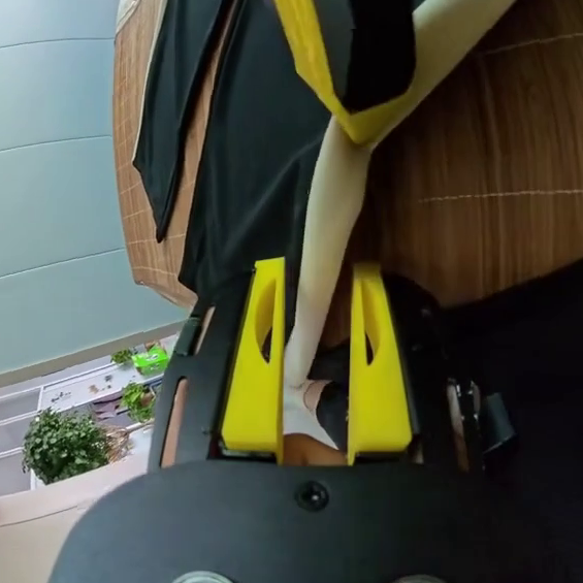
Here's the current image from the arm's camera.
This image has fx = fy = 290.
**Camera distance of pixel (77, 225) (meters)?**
1.203

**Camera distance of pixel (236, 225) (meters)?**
0.310

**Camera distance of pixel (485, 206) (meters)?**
0.122

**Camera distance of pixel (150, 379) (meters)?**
3.759

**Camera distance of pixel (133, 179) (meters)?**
0.659

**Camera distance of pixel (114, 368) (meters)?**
4.011

